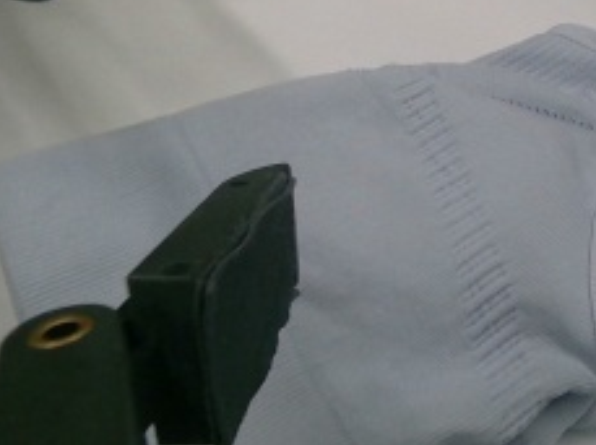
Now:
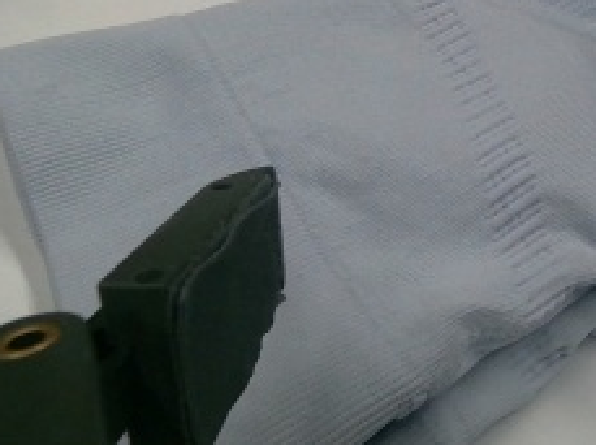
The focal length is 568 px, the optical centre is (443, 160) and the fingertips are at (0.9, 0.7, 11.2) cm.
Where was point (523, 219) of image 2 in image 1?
[499, 327]
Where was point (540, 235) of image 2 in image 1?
[515, 342]
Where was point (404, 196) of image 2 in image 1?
[386, 309]
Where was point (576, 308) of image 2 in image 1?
[549, 411]
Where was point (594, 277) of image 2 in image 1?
[566, 388]
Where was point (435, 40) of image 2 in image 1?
[417, 136]
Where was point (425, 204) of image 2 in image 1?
[406, 316]
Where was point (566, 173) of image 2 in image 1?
[540, 279]
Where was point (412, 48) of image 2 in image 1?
[395, 145]
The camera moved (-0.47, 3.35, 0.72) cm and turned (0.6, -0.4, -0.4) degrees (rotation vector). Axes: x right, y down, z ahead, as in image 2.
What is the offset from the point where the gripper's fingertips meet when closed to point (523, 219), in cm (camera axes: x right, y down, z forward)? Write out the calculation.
Match in image 1: (499, 327)
Lens distortion: small
With the camera's turn undone = (499, 327) rotated by (-0.6, 0.4, 0.4) degrees = (502, 334)
Parallax in y = 334 - 219 = 115 px
Pixels from centre = 334 - 160 = 174 px
Depth = (focal length × move down - pixels from centre × move ahead) / parallax = (568 × 3.35 - 174 × 0.72) / 115 = (1902.8 - 125.28) / 115 = 1777.52 / 115 = 15.5 cm
Right of the camera = (x - centre x) × depth / focal length = (523 - 443) × 15.5 / 568 = 2.2 cm
Down from the camera = (y - centre y) × depth / focal length = (219 - 160) × 15.5 / 568 = 1.6 cm
Offset = (right, down, depth) - fingertips = (2.2, 1.6, 15.5) - (0.9, 0.7, 11.2) = (1.3, 0.9, 4.3) cm
Between the fingers? no
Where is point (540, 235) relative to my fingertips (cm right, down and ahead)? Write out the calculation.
Match in image 1: (515, 342)
Lens distortion: small
With the camera's turn undone = (515, 342) rotated by (-0.6, 0.4, 0.4) degrees = (518, 349)
Parallax in y = 349 - 235 = 114 px
Pixels from centre = 349 - 160 = 189 px
Depth = (focal length × move down - pixels from centre × move ahead) / parallax = (568 × 3.35 - 189 × 0.72) / 114 = (1902.8 - 136.08) / 114 = 1766.72 / 114 = 15.5 cm
Right of the camera = (x - centre x) × depth / focal length = (540 - 443) × 15.5 / 568 = 2.6 cm
Down from the camera = (y - centre y) × depth / focal length = (235 - 160) × 15.5 / 568 = 2.0 cm
Offset = (right, down, depth) - fingertips = (2.6, 2.0, 15.5) - (0.9, 0.7, 11.2) = (1.7, 1.3, 4.3) cm
Between the fingers? no
